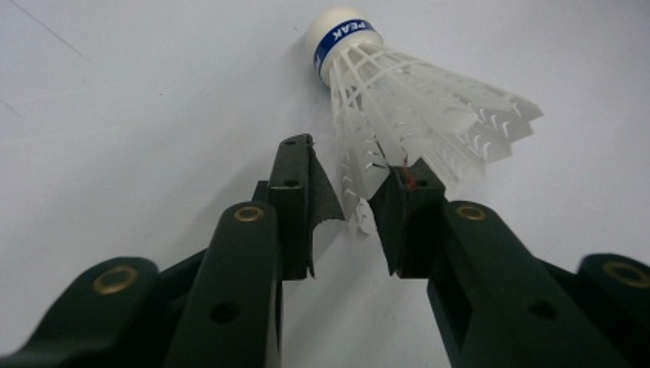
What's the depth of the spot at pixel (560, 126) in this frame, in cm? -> 14.4 cm
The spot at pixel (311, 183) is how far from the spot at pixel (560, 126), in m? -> 0.119 m
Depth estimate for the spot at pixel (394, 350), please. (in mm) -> 119 mm
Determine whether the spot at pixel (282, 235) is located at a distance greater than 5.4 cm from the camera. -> Yep
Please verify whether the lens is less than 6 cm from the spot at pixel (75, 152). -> Nope
